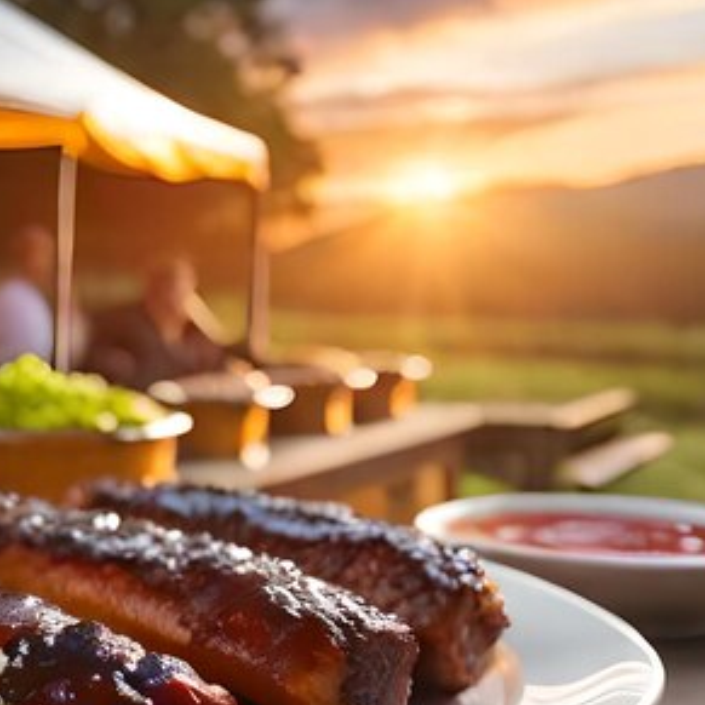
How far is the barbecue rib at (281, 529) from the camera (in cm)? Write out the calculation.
Endpoints: (96, 482), (475, 684)
Actual size ≈ 13.7 cm
Size in pixels = √((475 - 96)² + (684 - 482)²) = 429 px
Focal length ≈ 1490 px
Distance from the camera = focal length · actual size / size in pixels = 1490 · 13.7 / 429 = 47.6 cm
